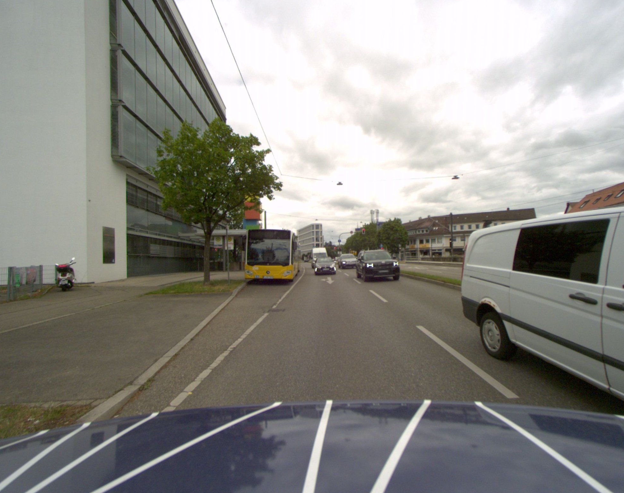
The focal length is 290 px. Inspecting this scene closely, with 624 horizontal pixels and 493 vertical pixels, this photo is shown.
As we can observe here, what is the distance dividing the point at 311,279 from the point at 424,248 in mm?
65117

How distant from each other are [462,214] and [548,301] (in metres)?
83.0

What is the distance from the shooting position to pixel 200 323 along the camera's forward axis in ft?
24.0

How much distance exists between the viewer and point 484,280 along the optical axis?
13.2 feet

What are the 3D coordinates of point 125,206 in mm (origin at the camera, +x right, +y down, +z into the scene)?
(-11220, -2369, 18467)

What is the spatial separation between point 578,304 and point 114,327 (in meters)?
8.40

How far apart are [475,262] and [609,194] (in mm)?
57380

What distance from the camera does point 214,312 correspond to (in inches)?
341

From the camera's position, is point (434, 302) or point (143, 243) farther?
point (143, 243)

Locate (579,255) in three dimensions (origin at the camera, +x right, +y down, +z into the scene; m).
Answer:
(2.50, 0.08, 2.55)

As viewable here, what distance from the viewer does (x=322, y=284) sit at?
53.6 ft

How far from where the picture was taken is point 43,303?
10.3 metres

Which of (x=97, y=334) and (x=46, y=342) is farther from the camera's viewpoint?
(x=97, y=334)

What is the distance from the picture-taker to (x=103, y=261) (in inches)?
643

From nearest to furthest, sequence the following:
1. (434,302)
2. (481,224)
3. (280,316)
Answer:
(280,316), (434,302), (481,224)

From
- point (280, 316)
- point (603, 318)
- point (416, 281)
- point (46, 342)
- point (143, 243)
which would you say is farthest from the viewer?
point (143, 243)

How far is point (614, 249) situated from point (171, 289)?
13685mm

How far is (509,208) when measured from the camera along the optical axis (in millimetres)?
71284

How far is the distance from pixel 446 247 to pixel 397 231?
522 inches

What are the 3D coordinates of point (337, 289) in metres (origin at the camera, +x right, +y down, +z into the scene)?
(1.33, 2.13, 14.30)

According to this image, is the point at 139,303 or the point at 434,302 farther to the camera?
the point at 139,303

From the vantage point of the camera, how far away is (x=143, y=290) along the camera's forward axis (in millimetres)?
13228

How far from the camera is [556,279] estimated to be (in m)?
2.72
